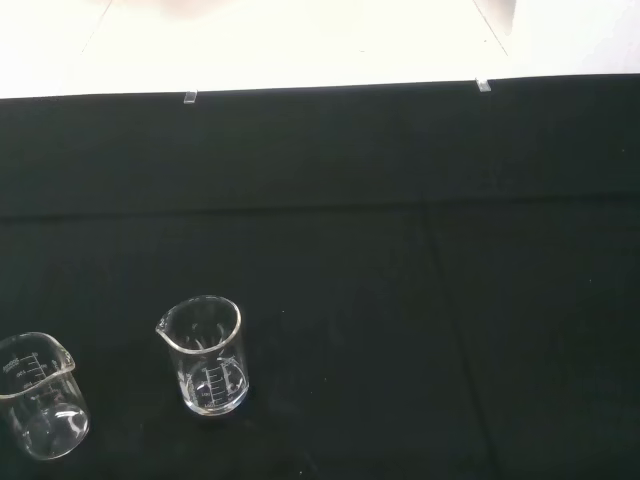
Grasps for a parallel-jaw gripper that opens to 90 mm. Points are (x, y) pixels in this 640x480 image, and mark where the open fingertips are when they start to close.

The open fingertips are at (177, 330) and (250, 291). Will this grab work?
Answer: No

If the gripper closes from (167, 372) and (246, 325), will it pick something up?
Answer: Yes

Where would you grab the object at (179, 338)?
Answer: [[152, 355], [252, 330]]

